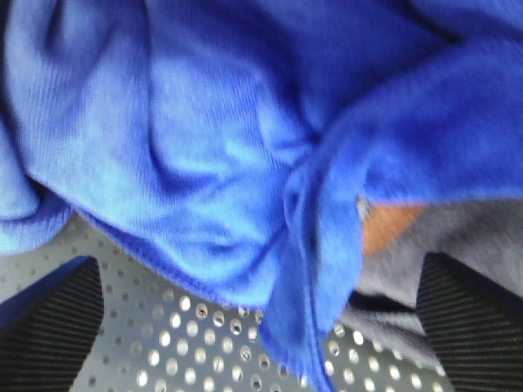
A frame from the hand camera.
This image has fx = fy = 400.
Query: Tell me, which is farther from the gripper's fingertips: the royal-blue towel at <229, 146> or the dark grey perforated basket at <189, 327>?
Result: dark grey perforated basket
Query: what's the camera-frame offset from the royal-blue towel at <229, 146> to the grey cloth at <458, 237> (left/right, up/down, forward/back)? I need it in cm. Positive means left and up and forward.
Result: -8.7, -3.5, -1.3
